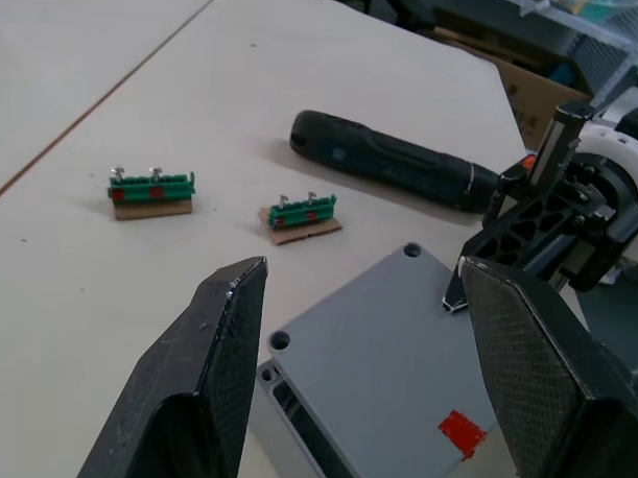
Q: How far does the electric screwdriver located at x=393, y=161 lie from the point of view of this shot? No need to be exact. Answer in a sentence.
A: The camera depth at the electric screwdriver located at x=393, y=161 is 31 centimetres.
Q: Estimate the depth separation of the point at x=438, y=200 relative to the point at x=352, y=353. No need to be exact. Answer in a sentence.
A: The range offset of the point at x=438, y=200 beyond the point at x=352, y=353 is 18 centimetres.
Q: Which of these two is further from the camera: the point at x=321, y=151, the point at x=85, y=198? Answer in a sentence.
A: Measured from the camera, the farther of the point at x=321, y=151 and the point at x=85, y=198 is the point at x=321, y=151.
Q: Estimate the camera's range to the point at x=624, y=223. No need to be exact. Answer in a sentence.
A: The distance from the camera to the point at x=624, y=223 is 17 centimetres.
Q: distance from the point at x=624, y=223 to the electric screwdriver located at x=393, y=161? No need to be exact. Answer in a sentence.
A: The 3D distance between the point at x=624, y=223 and the electric screwdriver located at x=393, y=161 comes to 17 centimetres.
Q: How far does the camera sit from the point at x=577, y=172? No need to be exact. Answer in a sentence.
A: The distance between the lens and the point at x=577, y=172 is 19 centimetres.
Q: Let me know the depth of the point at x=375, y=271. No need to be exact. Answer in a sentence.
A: The image puts the point at x=375, y=271 at a depth of 18 centimetres.
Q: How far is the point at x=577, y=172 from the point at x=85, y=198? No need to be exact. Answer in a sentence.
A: The point at x=577, y=172 and the point at x=85, y=198 are 26 centimetres apart.
